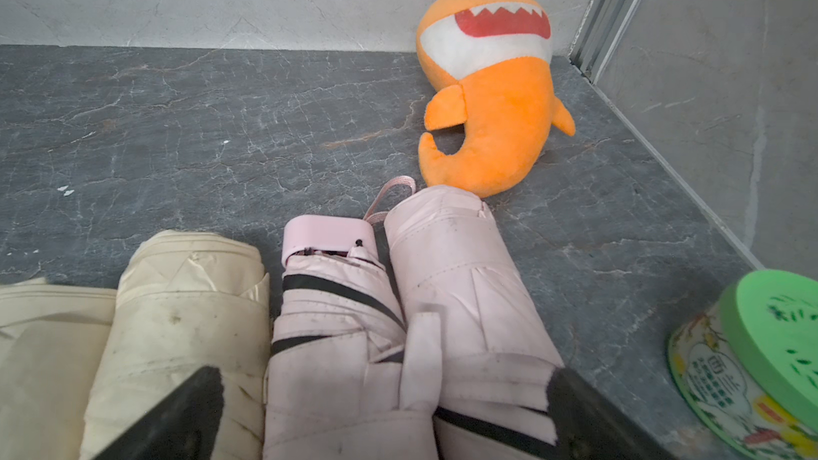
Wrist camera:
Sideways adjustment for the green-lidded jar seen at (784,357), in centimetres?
right 15.6 cm

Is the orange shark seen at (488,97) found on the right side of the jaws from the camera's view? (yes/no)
yes

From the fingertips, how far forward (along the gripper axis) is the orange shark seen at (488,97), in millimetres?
approx. 193 mm

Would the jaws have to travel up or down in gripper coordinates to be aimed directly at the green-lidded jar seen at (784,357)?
down

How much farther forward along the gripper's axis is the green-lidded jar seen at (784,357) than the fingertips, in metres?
approx. 0.034 m

